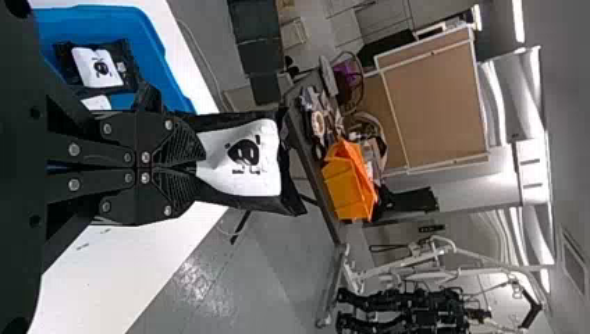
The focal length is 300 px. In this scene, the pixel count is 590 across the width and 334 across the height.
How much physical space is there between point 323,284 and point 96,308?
2.76m

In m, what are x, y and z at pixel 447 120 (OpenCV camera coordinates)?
(1.537, -0.471, 3.118)

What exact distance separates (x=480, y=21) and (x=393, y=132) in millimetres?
3265

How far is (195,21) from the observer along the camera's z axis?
203.2 cm

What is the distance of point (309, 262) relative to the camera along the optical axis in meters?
2.78

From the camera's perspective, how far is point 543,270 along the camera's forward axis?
4.74 m

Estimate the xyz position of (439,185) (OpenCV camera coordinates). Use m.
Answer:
(2.252, 0.323, 4.847)

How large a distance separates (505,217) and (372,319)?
276.4 cm

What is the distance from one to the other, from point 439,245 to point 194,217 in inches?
127.74

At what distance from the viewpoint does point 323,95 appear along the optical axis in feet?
5.26

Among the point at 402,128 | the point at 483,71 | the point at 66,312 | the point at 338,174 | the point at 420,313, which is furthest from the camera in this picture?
the point at 483,71

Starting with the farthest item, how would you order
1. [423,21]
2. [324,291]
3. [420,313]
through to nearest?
[423,21]
[324,291]
[420,313]

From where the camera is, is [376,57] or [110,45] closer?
[110,45]

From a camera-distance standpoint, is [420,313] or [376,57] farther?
[376,57]

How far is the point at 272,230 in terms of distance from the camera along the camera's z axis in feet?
7.59

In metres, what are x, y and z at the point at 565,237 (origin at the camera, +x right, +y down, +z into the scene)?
(3.592, 0.965, 4.037)

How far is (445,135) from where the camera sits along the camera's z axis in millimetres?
3183

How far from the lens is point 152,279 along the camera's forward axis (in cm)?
50.0

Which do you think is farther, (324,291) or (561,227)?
(561,227)

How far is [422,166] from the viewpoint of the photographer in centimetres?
339.5

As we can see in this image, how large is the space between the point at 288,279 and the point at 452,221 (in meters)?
3.53

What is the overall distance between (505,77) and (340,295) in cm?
329.4

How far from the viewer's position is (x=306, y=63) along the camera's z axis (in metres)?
3.26
